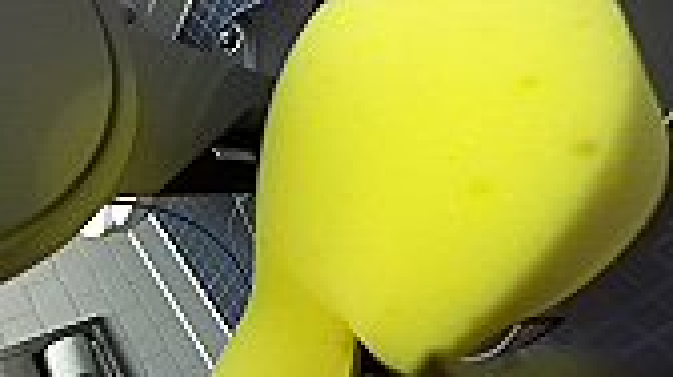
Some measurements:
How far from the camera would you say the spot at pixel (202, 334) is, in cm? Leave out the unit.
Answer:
103.5
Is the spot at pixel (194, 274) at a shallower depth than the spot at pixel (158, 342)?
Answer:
No
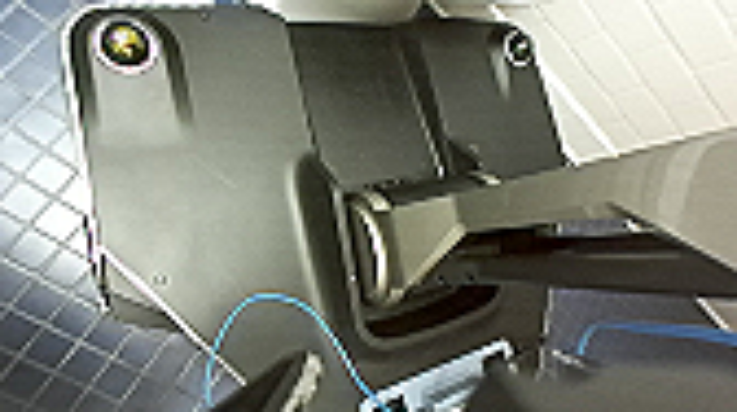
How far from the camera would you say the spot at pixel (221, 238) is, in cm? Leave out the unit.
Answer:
39.5
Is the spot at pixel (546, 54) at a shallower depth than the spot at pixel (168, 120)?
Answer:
No
